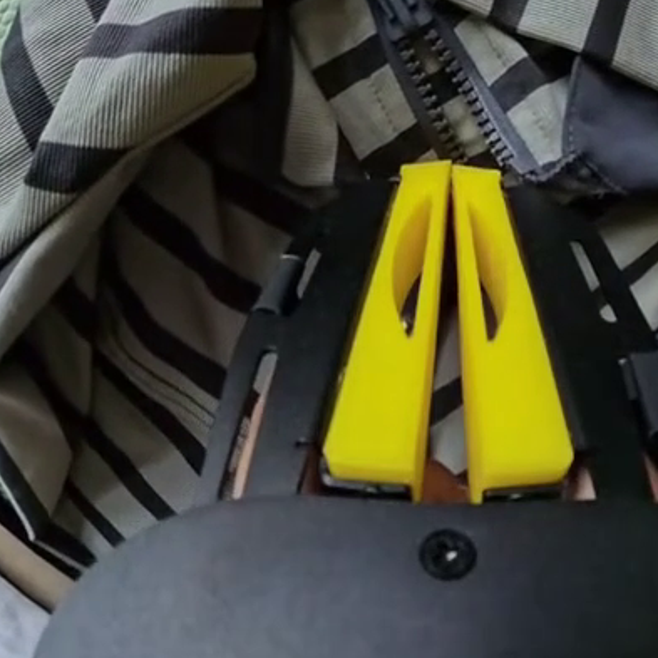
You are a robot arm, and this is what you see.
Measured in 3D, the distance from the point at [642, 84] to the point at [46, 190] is 0.217 m.
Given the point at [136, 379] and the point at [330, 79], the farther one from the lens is the point at [136, 379].
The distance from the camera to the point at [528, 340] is 0.078 m.
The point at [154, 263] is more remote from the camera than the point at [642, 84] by 0.062 m.
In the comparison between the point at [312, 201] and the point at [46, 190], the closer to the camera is the point at [46, 190].
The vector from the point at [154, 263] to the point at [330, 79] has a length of 0.106 m.
